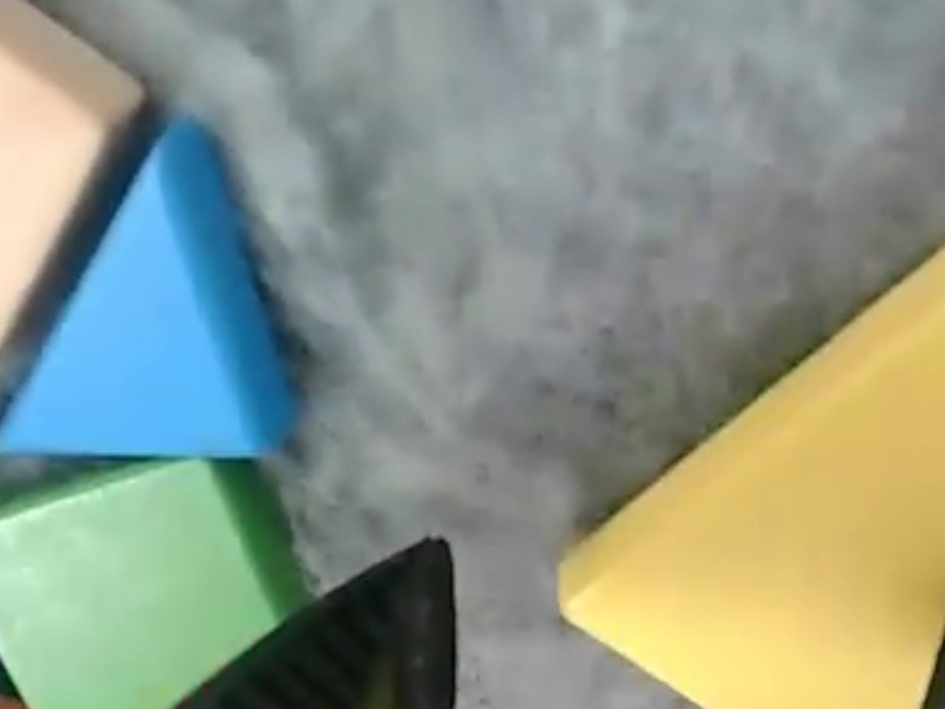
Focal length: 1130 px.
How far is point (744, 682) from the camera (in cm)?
12.6
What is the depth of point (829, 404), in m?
0.106
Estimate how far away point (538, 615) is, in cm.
13.6
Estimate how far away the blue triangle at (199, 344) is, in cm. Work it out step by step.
Real span: about 2.3 cm
Opposite edges: (80, 279), (289, 393)
Apparent span = sqrt((289 - 80)^2 + (393 - 279)^2) = 238 px
Depth = focal length * real span / apparent span = 1130 * 2.3 / 238 = 10.9 cm
